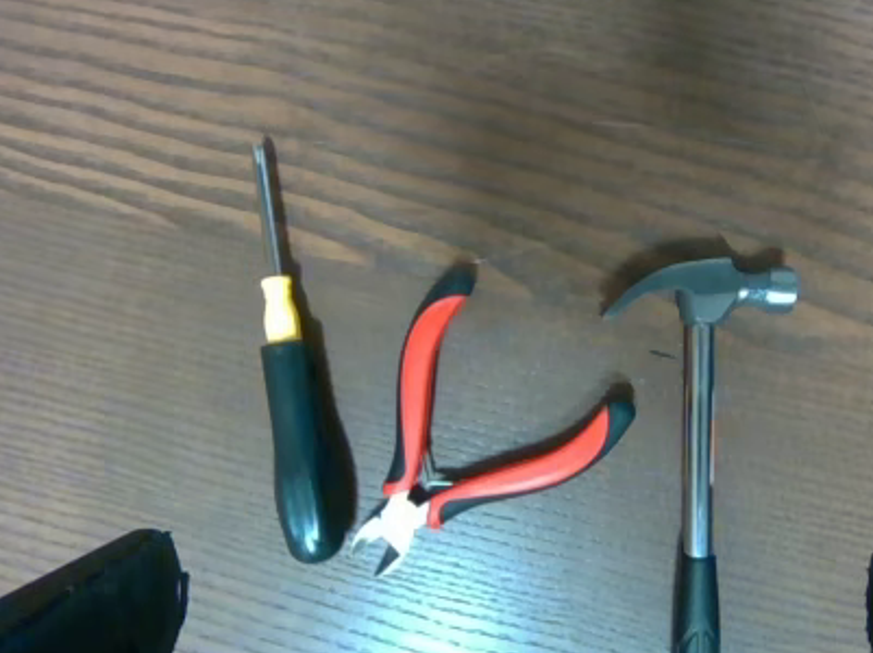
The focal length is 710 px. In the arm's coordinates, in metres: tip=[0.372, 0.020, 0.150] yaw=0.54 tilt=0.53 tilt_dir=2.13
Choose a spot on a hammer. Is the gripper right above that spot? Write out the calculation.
Hammer: pixel (712, 288)
Going straight down, the gripper lands at: (530, 453)
Offset right in the picture ≈ 0.062 m
Offset up in the picture ≈ 0.059 m
Picture right, in the arm's axes = (cos(yaw), sin(yaw)) = (cos(0.54), sin(0.54)) = (0.858, 0.514)
Picture up, in the arm's axes = (-sin(yaw), cos(yaw)) = (-0.514, 0.858)
Move = offset right × picture right + offset up × picture up = 0.062 × (0.858, 0.514) + 0.059 × (-0.514, 0.858) = (0.023, 0.082) m
Goal = tip + move = (0.372, 0.020) + (0.023, 0.082) = (0.395, 0.102) m
Length of the move = √(0.023² + 0.082²) = 0.085 m
Lined up (within 0.02 m)? 0.085 ≥ 0.02, so no
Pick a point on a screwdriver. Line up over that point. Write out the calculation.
Screwdriver: pixel (312, 486)
Going straight down, the gripper lands at: (530, 453)
Offset right in the picture ≈ -0.074 m
Offset up in the picture ≈ -0.010 m
Picture right, in the arm's axes = (cos(yaw), sin(yaw)) = (cos(0.54), sin(0.54)) = (0.858, 0.514)
Picture up, in the arm's axes = (-sin(yaw), cos(yaw)) = (-0.514, 0.858)
Move = offset right × picture right + offset up × picture up = -0.074 × (0.858, 0.514) + (-0.010) × (-0.514, 0.858) = (-0.058, -0.047) m
Goal = tip + move = (0.372, 0.020) + (-0.058, -0.047) = (0.314, -0.027) m
Length of the move = √((-0.058)² + (-0.047)²) = 0.075 m
Lined up to begin with (within 0.02 m)? 0.075 ≥ 0.02, so no
